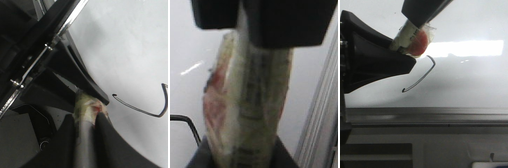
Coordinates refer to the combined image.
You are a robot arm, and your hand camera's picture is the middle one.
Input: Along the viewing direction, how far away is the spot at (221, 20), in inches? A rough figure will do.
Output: From the viewpoint of this photo, the spot at (221, 20) is 4 in away.
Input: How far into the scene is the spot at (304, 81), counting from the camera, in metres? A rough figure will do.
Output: Looking through the camera, the spot at (304, 81) is about 0.25 m away.
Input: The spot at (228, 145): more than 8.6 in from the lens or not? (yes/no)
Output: no
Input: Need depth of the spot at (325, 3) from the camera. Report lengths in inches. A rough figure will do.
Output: Measured from the camera, the spot at (325, 3) is 3 in away.
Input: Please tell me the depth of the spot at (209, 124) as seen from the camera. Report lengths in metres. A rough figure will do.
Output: The camera is separated from the spot at (209, 124) by 0.10 m.
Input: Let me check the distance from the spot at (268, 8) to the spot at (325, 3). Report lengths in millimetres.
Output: From the spot at (268, 8) to the spot at (325, 3) it is 12 mm.
